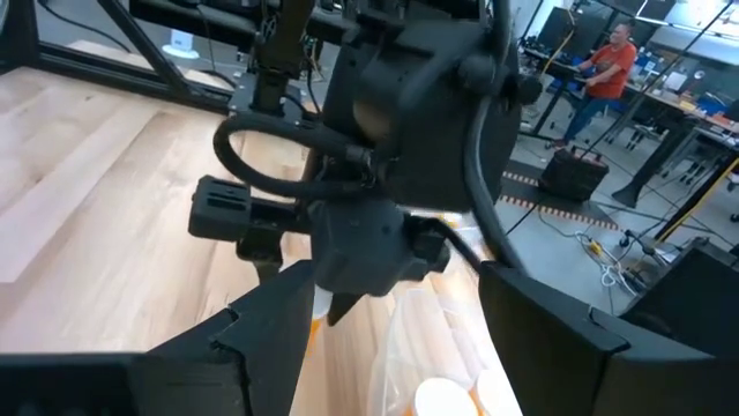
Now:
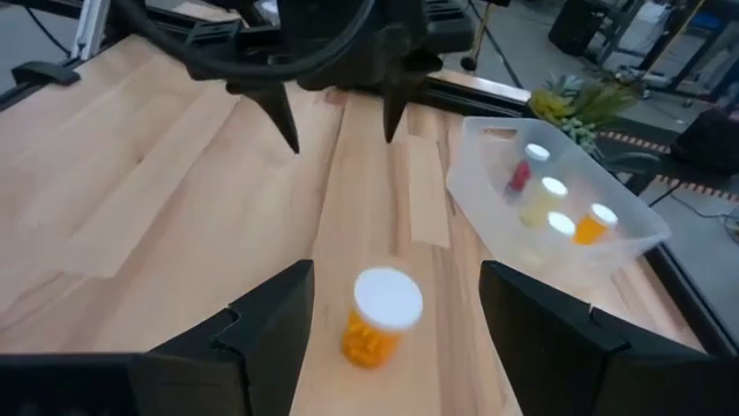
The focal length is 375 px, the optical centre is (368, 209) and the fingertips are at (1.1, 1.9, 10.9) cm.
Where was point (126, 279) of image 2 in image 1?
[26, 285]
